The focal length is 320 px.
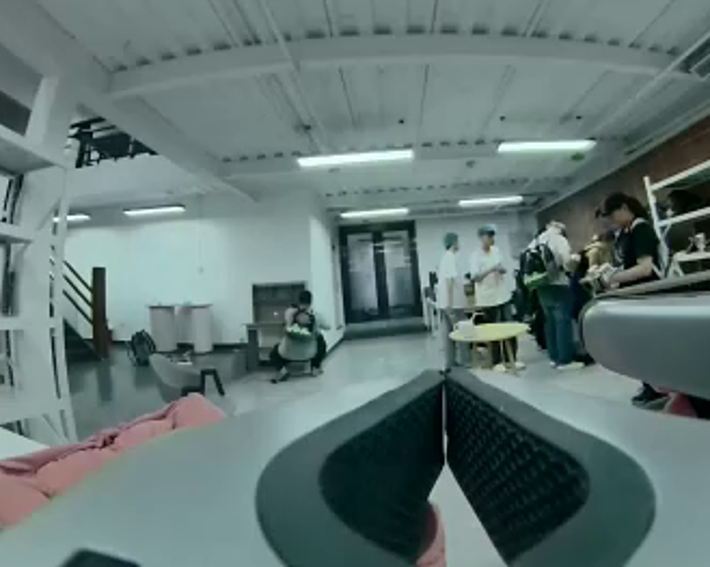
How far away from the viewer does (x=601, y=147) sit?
370.5 centimetres

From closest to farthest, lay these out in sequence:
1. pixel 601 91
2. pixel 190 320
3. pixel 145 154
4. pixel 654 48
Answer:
1. pixel 654 48
2. pixel 601 91
3. pixel 145 154
4. pixel 190 320

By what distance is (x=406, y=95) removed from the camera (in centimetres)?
277.6

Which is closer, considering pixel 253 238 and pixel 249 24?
pixel 249 24

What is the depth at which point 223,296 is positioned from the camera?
5215 millimetres

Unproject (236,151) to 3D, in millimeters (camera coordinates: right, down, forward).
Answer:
(-1606, -1628, 4072)

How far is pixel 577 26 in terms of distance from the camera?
1569 millimetres

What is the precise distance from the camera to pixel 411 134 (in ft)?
11.908

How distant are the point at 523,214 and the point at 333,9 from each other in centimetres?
479.9

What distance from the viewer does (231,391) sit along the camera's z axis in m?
4.135

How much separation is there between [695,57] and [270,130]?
14.594ft

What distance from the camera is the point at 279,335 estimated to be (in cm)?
525.7

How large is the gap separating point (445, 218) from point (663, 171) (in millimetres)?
3596

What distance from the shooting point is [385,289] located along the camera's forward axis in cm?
571.7

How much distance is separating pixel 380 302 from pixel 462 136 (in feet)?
10.302

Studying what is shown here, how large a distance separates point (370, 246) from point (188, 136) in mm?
3296

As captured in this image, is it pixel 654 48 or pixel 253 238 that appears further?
pixel 253 238

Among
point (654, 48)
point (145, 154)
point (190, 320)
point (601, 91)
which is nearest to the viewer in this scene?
point (654, 48)

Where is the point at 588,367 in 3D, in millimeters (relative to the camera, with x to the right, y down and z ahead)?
(2320, 999, 2859)

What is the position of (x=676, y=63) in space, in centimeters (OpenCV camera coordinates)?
(262.9, -176.4, 143.9)

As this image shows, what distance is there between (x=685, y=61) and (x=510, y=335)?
299.8 centimetres

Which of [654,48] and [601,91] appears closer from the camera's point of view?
[654,48]

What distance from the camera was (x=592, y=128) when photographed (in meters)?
3.025
